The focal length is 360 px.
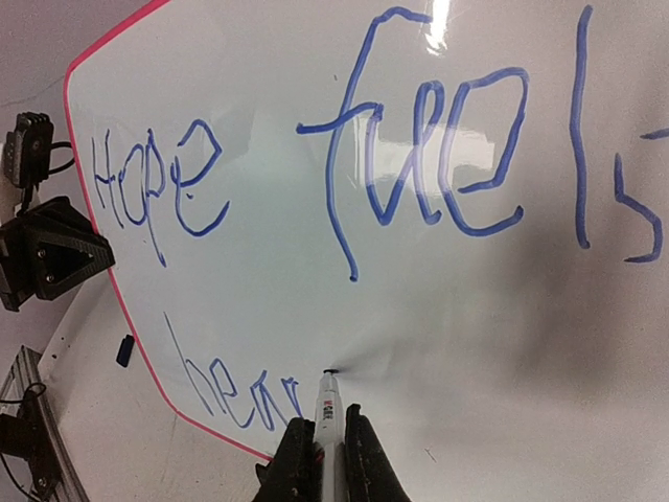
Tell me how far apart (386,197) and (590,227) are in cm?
6.6

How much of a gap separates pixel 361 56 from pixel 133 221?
0.16 m

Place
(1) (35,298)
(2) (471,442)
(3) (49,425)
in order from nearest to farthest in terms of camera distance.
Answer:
(2) (471,442), (3) (49,425), (1) (35,298)

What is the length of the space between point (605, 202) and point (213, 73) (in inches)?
5.69

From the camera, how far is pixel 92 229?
22.6cm

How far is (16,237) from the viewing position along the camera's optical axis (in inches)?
7.73

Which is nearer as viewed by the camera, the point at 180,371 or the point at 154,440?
the point at 180,371

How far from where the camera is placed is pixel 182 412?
27.8 centimetres

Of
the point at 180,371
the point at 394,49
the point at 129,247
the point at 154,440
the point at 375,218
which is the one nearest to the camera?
the point at 394,49

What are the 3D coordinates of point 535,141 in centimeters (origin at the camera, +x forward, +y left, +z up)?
(8.7, -5.9, 3.1)

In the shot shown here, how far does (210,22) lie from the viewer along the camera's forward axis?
0.384 ft

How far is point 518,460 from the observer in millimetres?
133

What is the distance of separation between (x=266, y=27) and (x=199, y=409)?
26.5 cm

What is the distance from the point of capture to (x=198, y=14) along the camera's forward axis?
11.8 centimetres

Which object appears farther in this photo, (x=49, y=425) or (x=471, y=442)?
(x=49, y=425)

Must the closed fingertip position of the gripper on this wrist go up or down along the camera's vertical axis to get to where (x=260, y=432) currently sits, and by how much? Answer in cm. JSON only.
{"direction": "down", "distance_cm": 7.3}

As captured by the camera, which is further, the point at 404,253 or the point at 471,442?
the point at 471,442

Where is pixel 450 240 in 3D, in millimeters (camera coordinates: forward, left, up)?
(111, -40, 4)

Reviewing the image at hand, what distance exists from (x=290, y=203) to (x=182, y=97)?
6.9 cm

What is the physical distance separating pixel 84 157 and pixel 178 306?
0.392 feet

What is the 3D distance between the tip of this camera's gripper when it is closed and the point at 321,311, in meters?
0.06

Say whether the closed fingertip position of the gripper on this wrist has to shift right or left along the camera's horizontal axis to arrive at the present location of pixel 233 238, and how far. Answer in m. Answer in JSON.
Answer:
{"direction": "left", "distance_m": 0.044}

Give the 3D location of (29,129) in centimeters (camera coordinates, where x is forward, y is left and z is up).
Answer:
(18.4, 20.9, 8.6)

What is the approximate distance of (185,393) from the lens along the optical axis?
25.6cm

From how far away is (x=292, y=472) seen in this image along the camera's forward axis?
0.06 metres

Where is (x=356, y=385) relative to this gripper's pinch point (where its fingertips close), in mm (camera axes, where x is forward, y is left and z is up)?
(64, -12, -11)

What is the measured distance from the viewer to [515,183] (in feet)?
0.31
